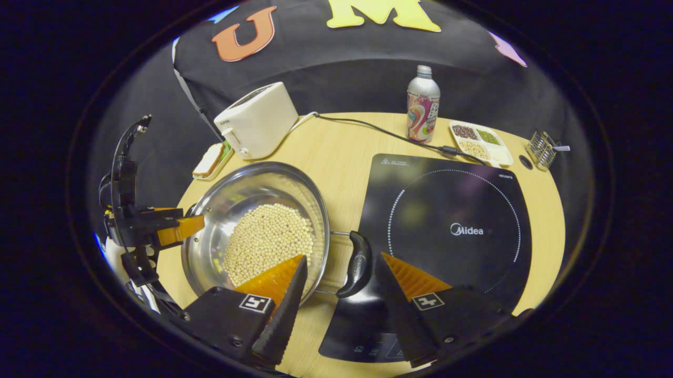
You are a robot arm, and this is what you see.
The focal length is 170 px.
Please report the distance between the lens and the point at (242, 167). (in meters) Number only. 0.241
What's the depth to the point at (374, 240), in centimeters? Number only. 18.4
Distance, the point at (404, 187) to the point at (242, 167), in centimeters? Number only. 24.9
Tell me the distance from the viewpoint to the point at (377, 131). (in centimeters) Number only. 38.6
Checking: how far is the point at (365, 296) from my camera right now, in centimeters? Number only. 14.2
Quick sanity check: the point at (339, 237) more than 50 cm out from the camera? no
